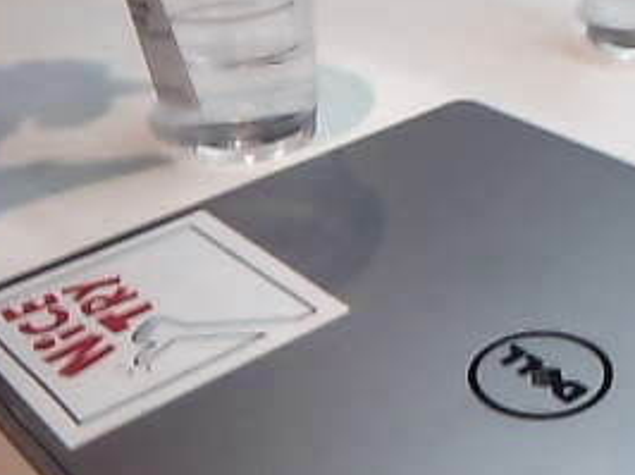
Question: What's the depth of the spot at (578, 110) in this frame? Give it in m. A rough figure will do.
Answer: 0.48 m

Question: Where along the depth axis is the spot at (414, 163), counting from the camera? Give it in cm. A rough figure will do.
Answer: 41 cm

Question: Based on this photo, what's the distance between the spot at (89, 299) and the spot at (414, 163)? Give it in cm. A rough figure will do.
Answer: 13 cm

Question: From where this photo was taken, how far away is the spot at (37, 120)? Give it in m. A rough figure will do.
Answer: 0.53 m

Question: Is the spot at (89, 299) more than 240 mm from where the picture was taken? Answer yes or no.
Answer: Yes

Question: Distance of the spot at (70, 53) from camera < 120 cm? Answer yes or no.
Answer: Yes

